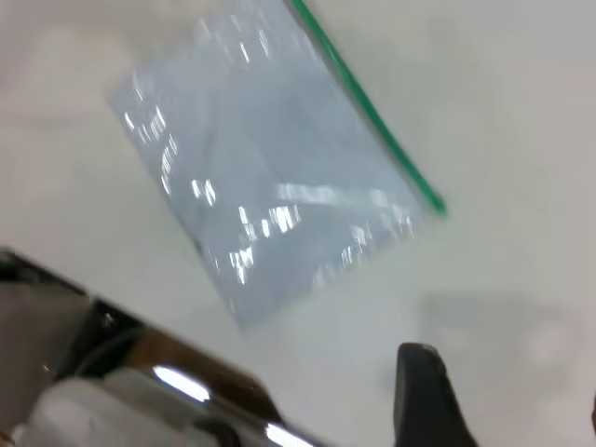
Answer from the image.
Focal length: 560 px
The spot at pixel 72,148 from the spot at pixel 159,264, distance?
(a) 16.8 centimeters
(b) 9.9 centimeters
Answer:
(a) 16.8 centimeters
How far would I have to move to get from the bag @ 271,159 to the spot at pixel 466,264 in a straight line?
(a) 22.0 centimeters
(b) 34.8 centimeters
(c) 8.8 centimeters
(d) 13.9 centimeters
Answer:
(a) 22.0 centimeters
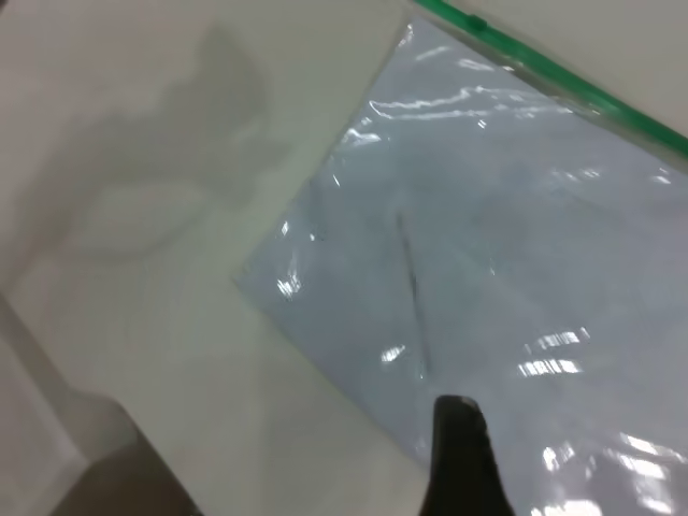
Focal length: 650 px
The zipper @ 559,75 from the spot at pixel 377,399, distance?
(a) 3.0 centimeters
(b) 11.3 centimeters
(c) 5.8 centimeters
(d) 21.8 centimeters
Answer:
(d) 21.8 centimeters
How far would I have to move to get from the spot at pixel 647,176 to the spot at pixel 562,154 in a straight line?
(a) 9.3 centimeters
(b) 4.6 centimeters
(c) 1.1 centimeters
(d) 2.3 centimeters
Answer:
(b) 4.6 centimeters
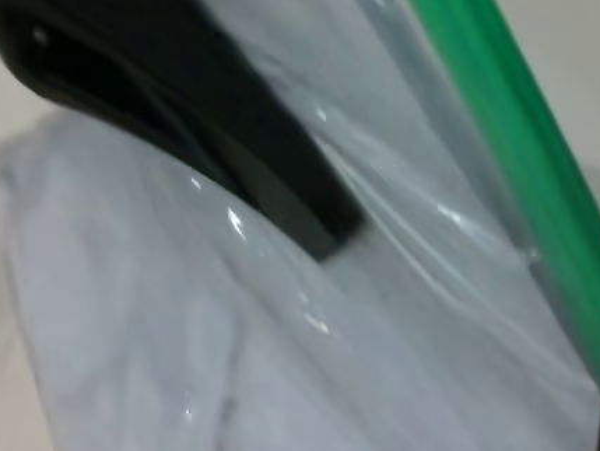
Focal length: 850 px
The spot at pixel 133,399 from the spot at pixel 30,416, distance?
(a) 16.2 centimeters
(b) 8.6 centimeters
(c) 4.6 centimeters
(d) 30.5 centimeters
Answer:
(c) 4.6 centimeters
How far would I have to move to get from the spot at pixel 2,408 to the spot at pixel 120,374 in a straight line?
(a) 5.4 centimeters
(b) 8.5 centimeters
(c) 3.4 centimeters
Answer:
(a) 5.4 centimeters
